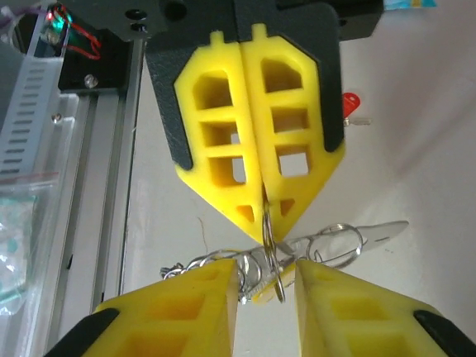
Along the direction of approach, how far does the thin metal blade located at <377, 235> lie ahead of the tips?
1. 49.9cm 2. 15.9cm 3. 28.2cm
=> 2
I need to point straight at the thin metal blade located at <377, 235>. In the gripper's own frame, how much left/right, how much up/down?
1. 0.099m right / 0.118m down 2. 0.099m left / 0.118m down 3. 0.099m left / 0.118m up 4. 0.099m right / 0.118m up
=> 1
